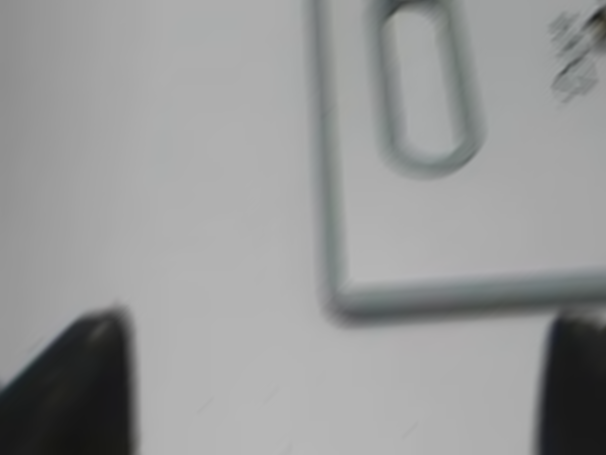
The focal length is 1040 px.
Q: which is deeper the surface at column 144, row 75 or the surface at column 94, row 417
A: the surface at column 144, row 75
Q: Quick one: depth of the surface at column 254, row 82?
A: 45.5 cm
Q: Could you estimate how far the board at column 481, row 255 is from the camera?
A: 39.3 cm
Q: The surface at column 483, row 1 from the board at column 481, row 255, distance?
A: 13.5 cm
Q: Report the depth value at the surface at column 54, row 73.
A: 46.8 cm
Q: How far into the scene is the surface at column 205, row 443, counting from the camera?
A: 36.6 cm
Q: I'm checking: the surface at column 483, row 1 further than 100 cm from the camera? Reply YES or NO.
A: NO
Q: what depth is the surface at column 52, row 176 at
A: 43.5 cm
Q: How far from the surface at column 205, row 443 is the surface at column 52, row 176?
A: 13.6 cm
